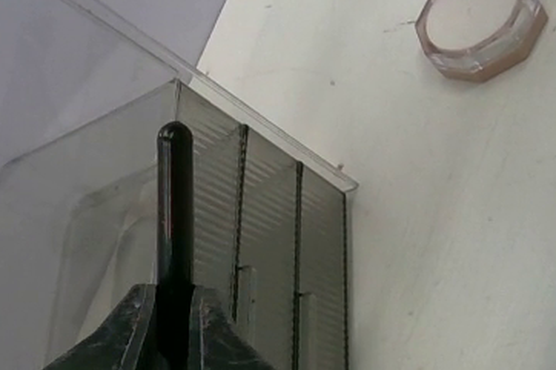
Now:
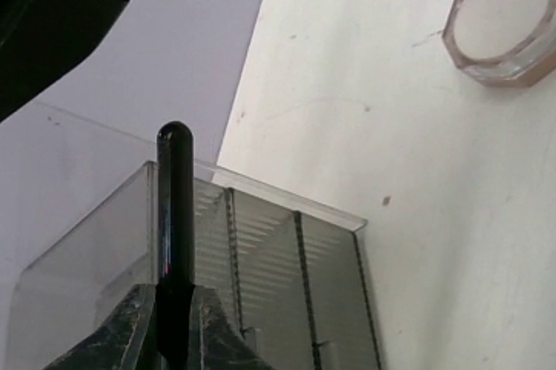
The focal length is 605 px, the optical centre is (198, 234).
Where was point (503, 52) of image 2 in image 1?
[467, 47]
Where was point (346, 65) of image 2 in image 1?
[317, 40]
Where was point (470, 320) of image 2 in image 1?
[403, 279]
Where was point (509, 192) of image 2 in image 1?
[452, 172]
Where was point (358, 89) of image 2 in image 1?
[326, 64]
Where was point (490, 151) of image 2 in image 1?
[441, 134]
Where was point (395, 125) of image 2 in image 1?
[357, 101]
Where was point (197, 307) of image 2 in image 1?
on the gripper
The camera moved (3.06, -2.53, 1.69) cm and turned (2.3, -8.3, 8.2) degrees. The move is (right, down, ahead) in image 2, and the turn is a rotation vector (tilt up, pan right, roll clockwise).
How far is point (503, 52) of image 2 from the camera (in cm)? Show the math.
In image 1: (467, 47)
Lens distortion: small
Corrected for the turn = (467, 47) rotated by (-2.3, 8.3, -8.2) degrees = (544, 15)
Parallax in x = 544 − 503 = 41 px
Pixels from centre = 544 − 198 = 346 px
Depth = (focal length × move right − pixels from centre × move ahead) / parallax = (605 × 3.06 − 346 × 1.69) / 41 = (1851.3 − 584.74) / 41 = 1266.56 / 41 = 30.9 cm
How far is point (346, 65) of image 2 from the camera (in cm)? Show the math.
In image 1: (317, 40)
Lens distortion: small
Corrected for the turn = (317, 40) rotated by (-2.3, 8.3, -8.2) degrees = (380, 38)
Parallax in x = 380 − 346 = 34 px
Pixels from centre = 380 − 198 = 182 px
Depth = (focal length × move right − pixels from centre × move ahead) / parallax = (605 × 3.06 − 182 × 1.69) / 34 = (1851.3 − 307.58) / 34 = 1543.72 / 34 = 45.4 cm
